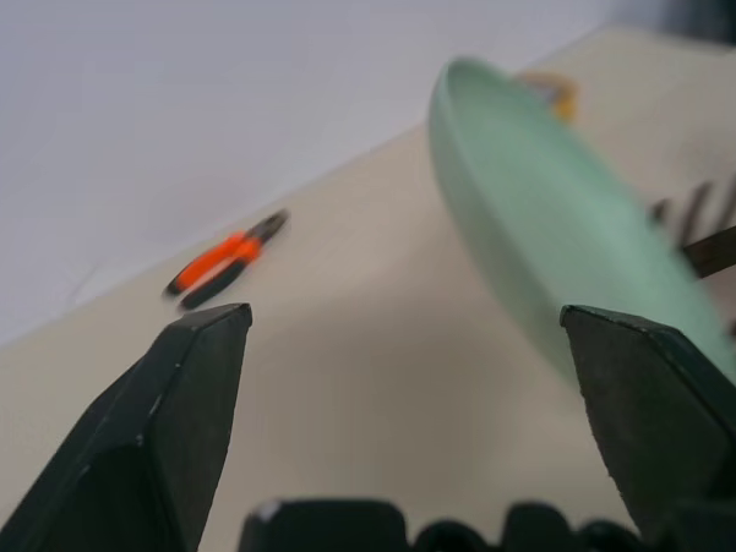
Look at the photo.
The additional distance from the camera to the spot at column 256, row 205, beyond the spot at column 69, row 274, is 8 cm.
Out of the spot at column 693, row 388 and the spot at column 600, row 186, the one further from the camera is the spot at column 600, row 186.
The depth at the spot at column 707, row 435 is 6 cm.
